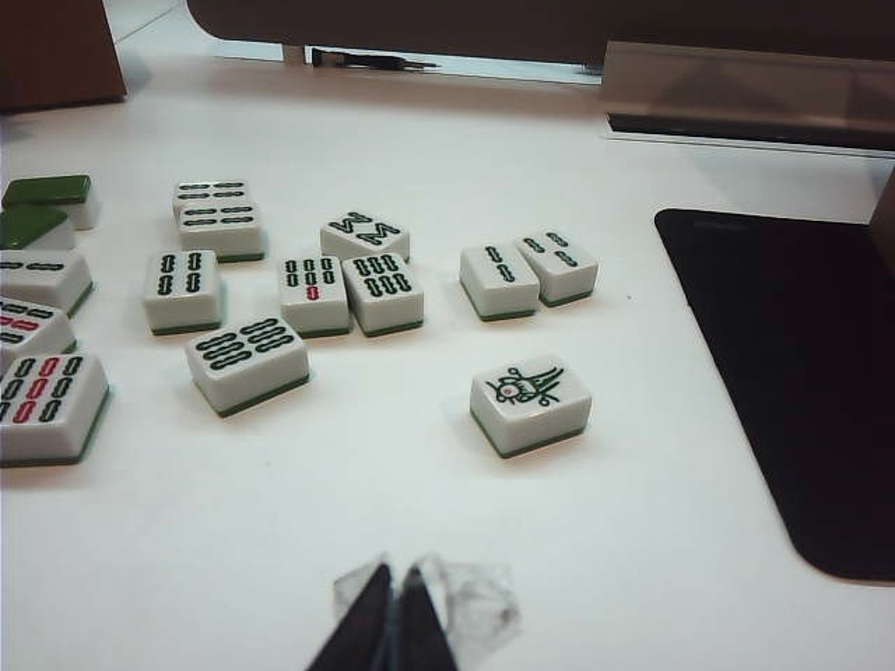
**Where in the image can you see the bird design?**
(511,392)

